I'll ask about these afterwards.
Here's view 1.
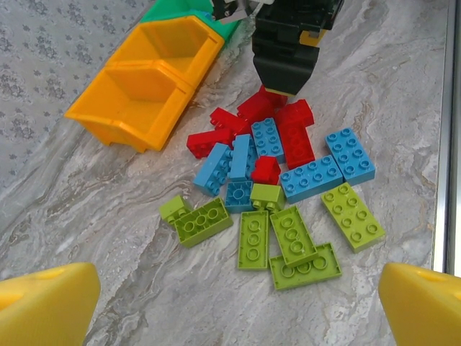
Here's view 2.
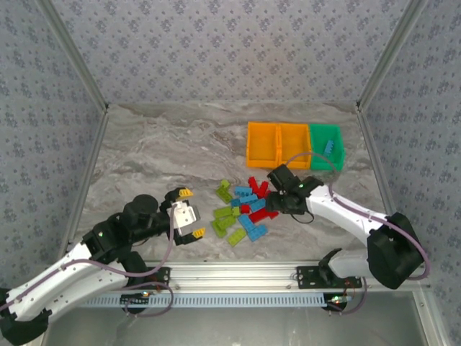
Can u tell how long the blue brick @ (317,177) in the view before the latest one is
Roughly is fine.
0.06 metres.
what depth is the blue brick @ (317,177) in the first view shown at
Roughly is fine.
0.31 metres.
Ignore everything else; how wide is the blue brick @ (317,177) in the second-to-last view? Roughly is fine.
0.04 metres.
